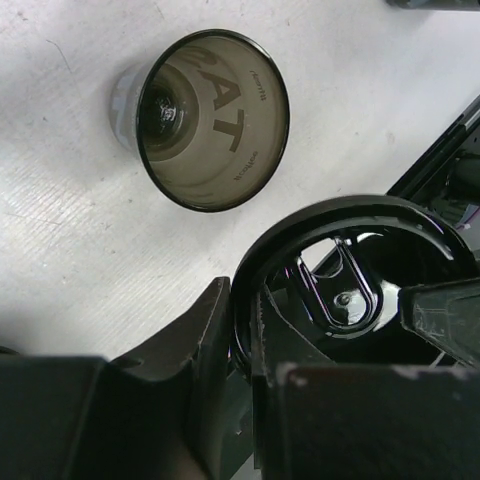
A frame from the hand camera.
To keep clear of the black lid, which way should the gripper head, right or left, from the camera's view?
Left

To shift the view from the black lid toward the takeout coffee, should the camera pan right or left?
Left

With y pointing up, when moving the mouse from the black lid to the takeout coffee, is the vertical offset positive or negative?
Positive

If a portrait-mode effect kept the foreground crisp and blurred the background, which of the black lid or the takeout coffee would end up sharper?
The black lid

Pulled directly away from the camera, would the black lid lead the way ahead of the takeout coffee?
No

